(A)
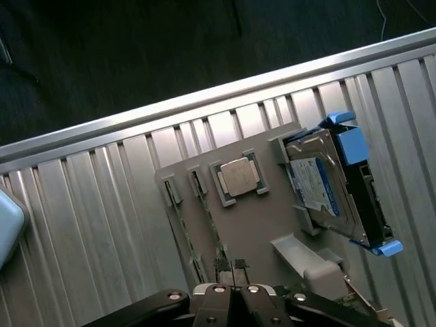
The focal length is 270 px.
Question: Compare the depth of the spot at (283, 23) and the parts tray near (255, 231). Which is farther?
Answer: spot at (283, 23)

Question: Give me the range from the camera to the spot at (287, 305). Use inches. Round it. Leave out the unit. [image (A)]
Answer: 4

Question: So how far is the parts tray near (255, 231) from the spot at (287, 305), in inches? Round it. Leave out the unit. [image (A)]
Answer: 10

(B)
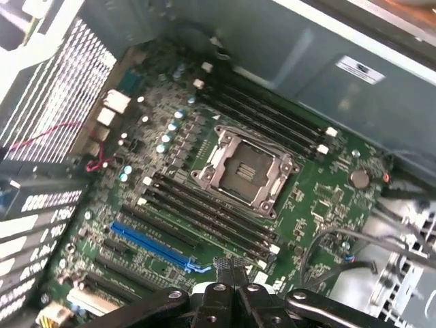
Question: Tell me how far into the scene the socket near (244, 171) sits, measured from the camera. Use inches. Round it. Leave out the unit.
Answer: 12

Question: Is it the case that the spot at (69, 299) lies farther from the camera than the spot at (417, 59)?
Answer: yes

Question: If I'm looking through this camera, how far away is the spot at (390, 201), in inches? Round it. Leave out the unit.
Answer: 12

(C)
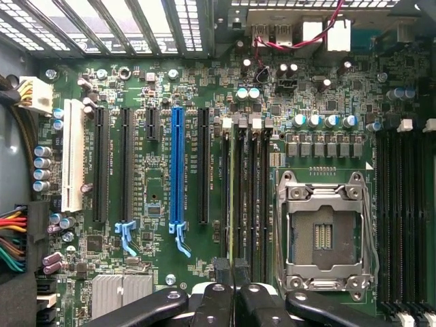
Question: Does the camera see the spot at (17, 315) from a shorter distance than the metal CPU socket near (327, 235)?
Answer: yes

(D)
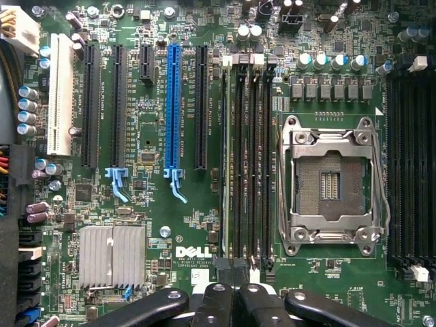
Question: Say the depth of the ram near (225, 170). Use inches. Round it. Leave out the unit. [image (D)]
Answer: 8

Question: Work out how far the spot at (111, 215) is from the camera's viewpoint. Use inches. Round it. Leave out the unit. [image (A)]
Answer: 14

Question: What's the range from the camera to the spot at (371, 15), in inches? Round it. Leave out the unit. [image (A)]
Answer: 51

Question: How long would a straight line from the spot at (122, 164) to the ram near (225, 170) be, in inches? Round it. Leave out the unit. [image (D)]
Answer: 3

